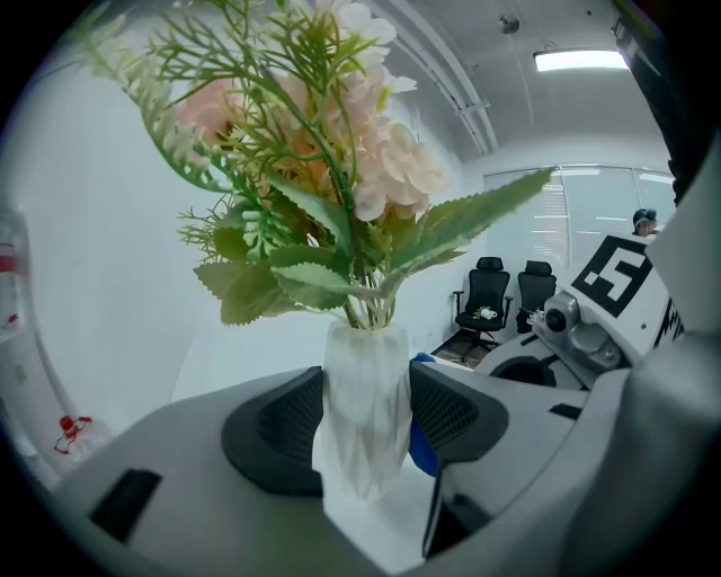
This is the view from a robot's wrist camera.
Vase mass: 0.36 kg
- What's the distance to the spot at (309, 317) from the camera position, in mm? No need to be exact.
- Around 804mm.
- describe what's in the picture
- A gripper with black textured fingers holds a white vase of pink and white flowers with green leaves, in a white-walled room with chairs and a person's head in the background.
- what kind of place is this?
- It's an indoor room with white walls and a ceiling light, like an office or lab.
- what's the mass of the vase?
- The vase has a mass of 0.36 kg.
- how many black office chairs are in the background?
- There are two black office chairs in the background.
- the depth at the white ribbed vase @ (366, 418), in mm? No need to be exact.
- Around 80mm.
